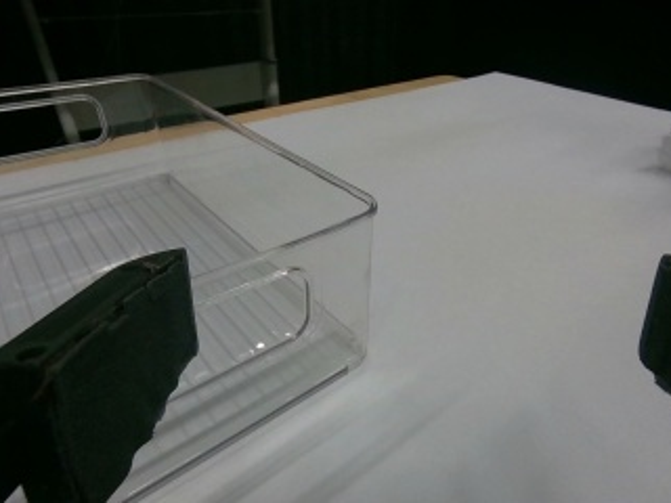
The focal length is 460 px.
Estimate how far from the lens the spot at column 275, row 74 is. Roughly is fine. about 207 cm
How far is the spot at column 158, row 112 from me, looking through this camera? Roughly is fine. about 34 cm
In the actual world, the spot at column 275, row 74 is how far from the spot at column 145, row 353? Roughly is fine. about 217 cm
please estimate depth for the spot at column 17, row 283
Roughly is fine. about 26 cm
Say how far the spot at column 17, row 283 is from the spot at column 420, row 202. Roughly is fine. about 25 cm
